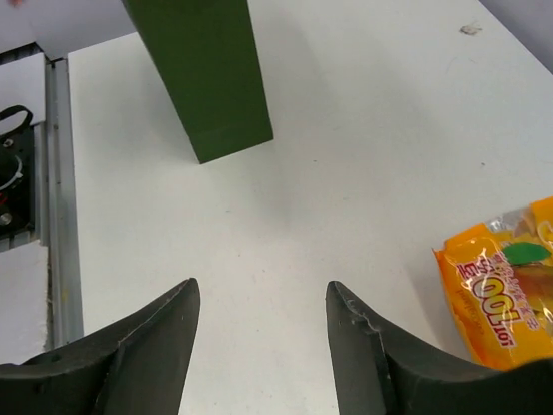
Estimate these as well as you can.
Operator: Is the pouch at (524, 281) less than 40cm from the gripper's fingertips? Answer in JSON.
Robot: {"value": true}
